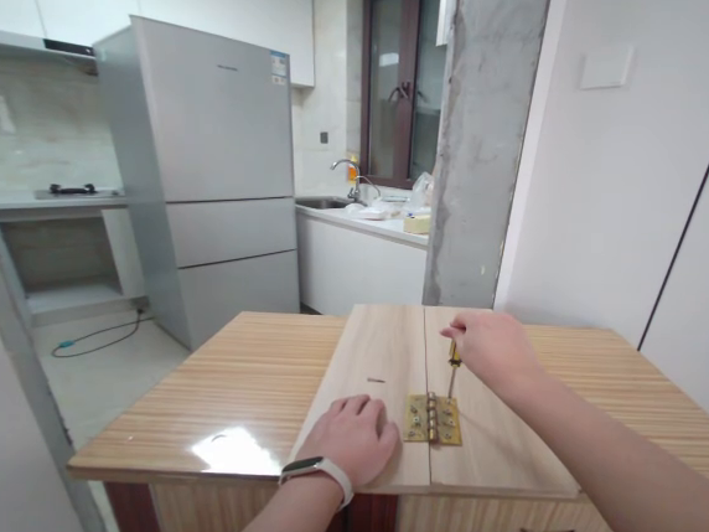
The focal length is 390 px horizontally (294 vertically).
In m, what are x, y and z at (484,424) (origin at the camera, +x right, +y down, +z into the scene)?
(0.183, 0.292, 0.524)

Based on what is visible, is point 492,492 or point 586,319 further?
point 586,319

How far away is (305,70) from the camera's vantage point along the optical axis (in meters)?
2.441

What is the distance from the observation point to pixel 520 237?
968 millimetres

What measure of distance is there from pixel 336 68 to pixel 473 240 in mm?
1965

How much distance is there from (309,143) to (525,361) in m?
2.661

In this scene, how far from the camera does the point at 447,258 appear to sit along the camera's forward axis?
1.116m

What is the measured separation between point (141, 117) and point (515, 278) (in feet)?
4.832

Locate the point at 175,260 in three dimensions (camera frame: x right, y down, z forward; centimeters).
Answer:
(-72.4, -3.3, 175.6)

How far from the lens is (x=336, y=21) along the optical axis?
2.131m

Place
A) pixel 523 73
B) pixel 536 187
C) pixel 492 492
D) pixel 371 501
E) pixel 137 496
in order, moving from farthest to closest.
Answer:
pixel 536 187 > pixel 523 73 > pixel 137 496 > pixel 371 501 > pixel 492 492

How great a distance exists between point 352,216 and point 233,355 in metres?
1.074

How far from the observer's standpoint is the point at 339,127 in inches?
97.75

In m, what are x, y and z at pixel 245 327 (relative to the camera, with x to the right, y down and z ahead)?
(-0.235, 0.182, 0.930)

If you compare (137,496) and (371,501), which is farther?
(137,496)

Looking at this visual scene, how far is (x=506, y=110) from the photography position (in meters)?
0.830

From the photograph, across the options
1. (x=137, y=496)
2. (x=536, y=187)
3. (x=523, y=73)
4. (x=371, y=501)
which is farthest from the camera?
(x=536, y=187)

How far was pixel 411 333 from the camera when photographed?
78.4 centimetres

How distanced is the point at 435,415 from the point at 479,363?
21.8 centimetres

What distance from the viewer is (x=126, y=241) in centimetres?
223.7

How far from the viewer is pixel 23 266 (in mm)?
3143

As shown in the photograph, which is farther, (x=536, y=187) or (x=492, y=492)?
(x=536, y=187)

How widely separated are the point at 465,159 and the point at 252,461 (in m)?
0.921
